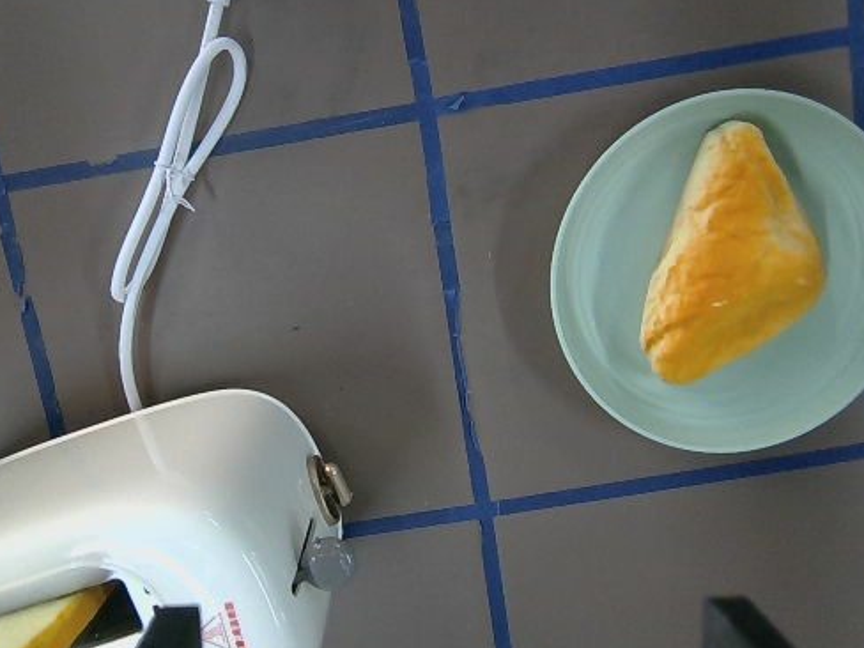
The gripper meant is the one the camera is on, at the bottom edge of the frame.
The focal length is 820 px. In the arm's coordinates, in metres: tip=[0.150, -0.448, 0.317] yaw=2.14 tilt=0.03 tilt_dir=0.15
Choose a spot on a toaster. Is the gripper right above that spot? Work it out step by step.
Toaster: pixel (84, 537)
Going straight down, the gripper lands at: (413, 345)
Error right in the image ≈ -0.138 m
Error up in the image ≈ -0.049 m
Image right, in the arm's axes = (cos(yaw), sin(yaw)) = (cos(2.14), sin(2.14)) = (-0.539, 0.842)
Image up, in the arm's axes = (-sin(yaw), cos(yaw)) = (-0.842, -0.539)
Move = error right × image right + error up × image up = -0.138 × (-0.539, 0.842) + (-0.049) × (-0.842, -0.539) = (0.116, -0.090) m
Goal = tip + move = (0.150, -0.448) + (0.116, -0.090) = (0.266, -0.538) m
Length of the move = √(0.116² + (-0.090)²) = 0.147 m
Lined up (within 0.02 m)? 0.147 ≥ 0.02, so no
